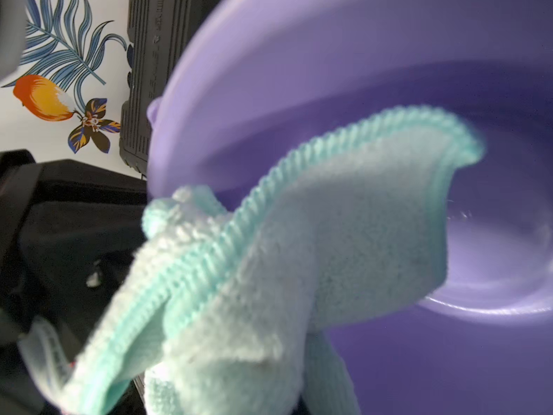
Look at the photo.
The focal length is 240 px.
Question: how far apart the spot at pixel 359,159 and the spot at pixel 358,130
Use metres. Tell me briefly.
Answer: That's roughly 0.007m.

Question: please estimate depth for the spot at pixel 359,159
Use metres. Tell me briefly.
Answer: The camera is 0.059m from the spot at pixel 359,159.

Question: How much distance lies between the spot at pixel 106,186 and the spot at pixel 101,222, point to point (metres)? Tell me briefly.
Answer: They're about 0.019m apart.

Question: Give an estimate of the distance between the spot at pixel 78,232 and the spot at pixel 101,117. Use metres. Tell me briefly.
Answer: Close to 0.596m.

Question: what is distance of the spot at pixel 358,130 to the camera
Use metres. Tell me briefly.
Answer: Estimated at 0.055m.

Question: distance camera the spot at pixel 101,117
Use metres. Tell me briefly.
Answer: Estimated at 0.513m.

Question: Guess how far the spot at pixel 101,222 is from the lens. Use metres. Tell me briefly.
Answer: About 0.079m from the camera.

